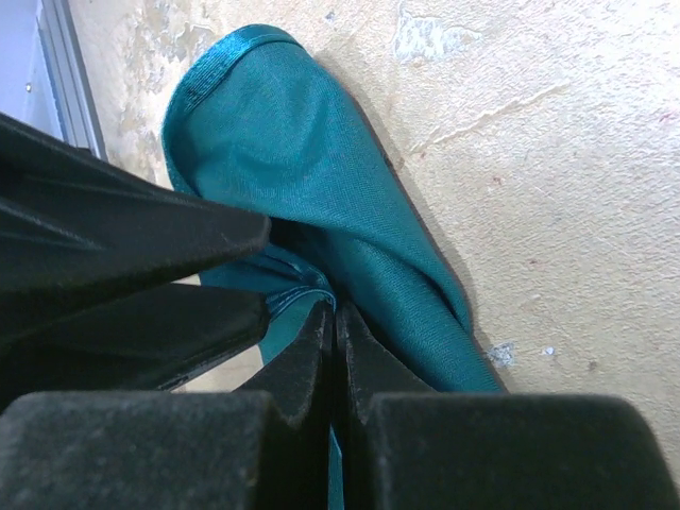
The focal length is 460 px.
I'd like to know which is nearer the camera: the cloth at x=307, y=159 or point x=71, y=67.
It looks like the cloth at x=307, y=159 is nearer.
Check: point x=190, y=302 nearer than 0.059 meters to camera? True or false?
False.
How do point x=656, y=277 and point x=197, y=106 compare, which is closer to the camera?
Point x=656, y=277 is closer to the camera.
